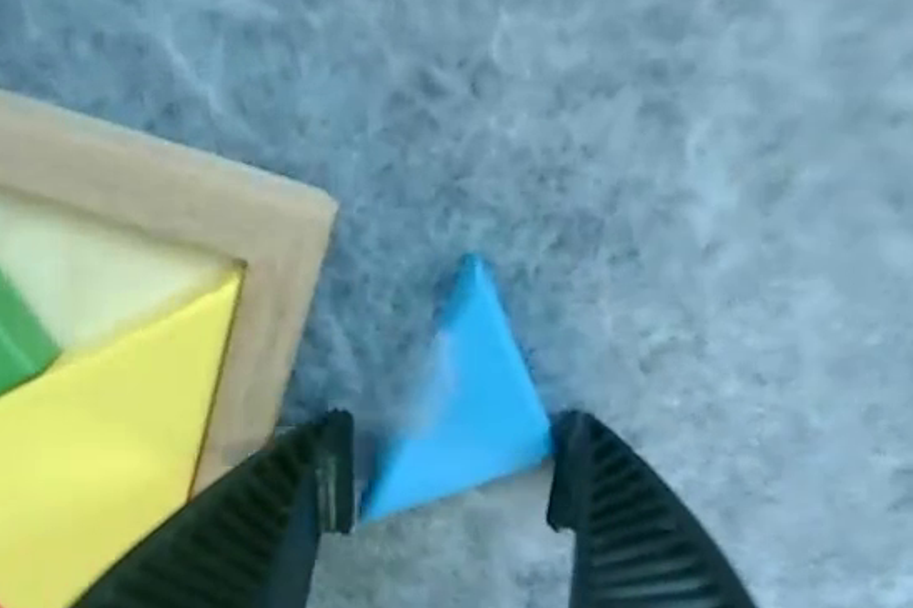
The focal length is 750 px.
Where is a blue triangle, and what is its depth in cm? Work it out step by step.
Pixel: (475, 430)
Opposite edges: (420, 388), (550, 444)
Apparent size = √((550 − 420)² + (444 − 388)²) = 142 px
Actual size ≈ 2.3 cm
Depth = focal length × actual size / apparent size = 750 × 2.3 / 142 = 12.1 cm
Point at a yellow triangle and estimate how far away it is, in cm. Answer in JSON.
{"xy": [39, 485], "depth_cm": 11.8}
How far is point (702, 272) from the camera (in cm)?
11.1
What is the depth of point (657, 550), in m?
0.09
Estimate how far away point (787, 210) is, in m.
0.11
